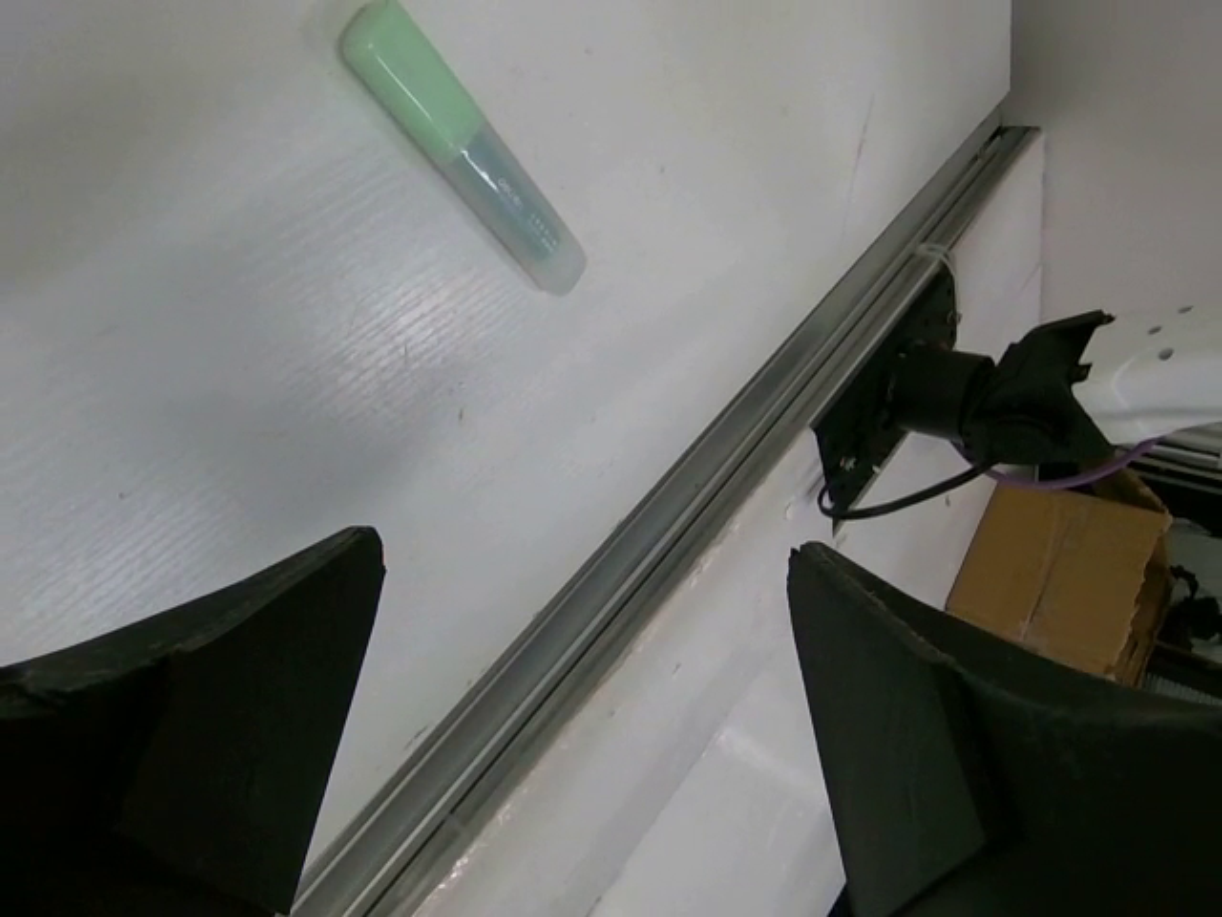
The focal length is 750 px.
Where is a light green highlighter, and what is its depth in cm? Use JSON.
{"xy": [388, 52], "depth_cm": 22.1}
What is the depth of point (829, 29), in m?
0.398
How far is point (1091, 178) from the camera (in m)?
0.644
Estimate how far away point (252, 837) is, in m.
0.099
